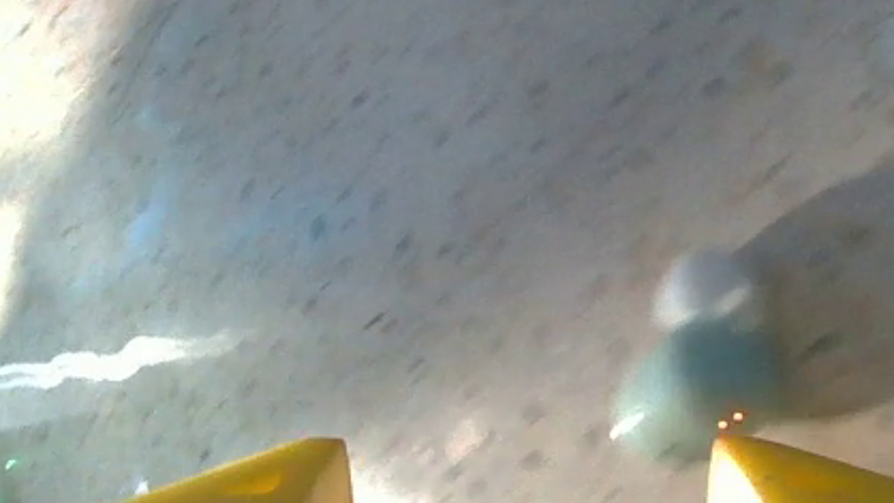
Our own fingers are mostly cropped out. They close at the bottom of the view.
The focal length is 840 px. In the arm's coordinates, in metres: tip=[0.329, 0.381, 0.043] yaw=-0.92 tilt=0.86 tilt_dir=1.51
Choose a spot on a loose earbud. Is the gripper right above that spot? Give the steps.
Loose earbud: at (689, 377)
Spot straight below the gripper: (668, 429)
Offset right in the picture ≈ 0.003 m
Offset up in the picture ≈ 0.008 m
Picture right, in the arm's axes = (cos(yaw), sin(yaw)) = (cos(-0.92), sin(-0.92)) = (0.606, -0.796)
Picture up, in the arm's axes = (-sin(yaw), cos(yaw)) = (0.796, 0.606)
Move = offset right × picture right + offset up × picture up = 0.003 × (0.606, -0.796) + 0.008 × (0.796, 0.606) = (0.008, 0.002) m
Goal = tip + move = (0.329, 0.381) + (0.008, 0.002) = (0.337, 0.383) m
Distance to move = √(0.008² + 0.002²) = 0.008 m
Lined up (within 0.02 m)? 0.008 < 0.02, so yes
